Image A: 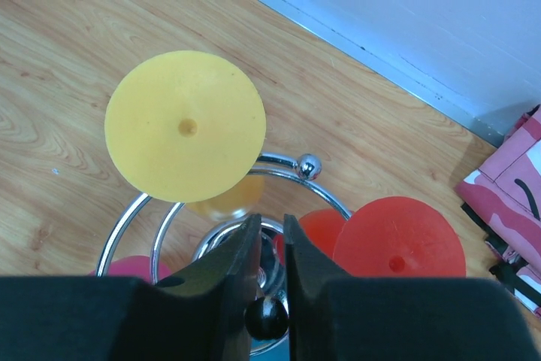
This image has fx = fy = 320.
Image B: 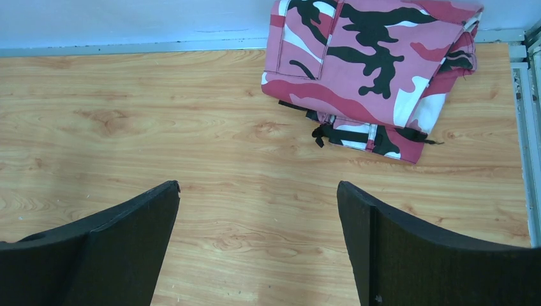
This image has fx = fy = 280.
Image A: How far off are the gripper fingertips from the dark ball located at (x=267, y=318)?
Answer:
It measures 0.059 metres.
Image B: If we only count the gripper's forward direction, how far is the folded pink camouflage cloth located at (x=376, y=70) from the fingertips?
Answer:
I'd say 0.234 metres.
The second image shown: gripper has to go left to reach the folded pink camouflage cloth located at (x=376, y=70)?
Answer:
no
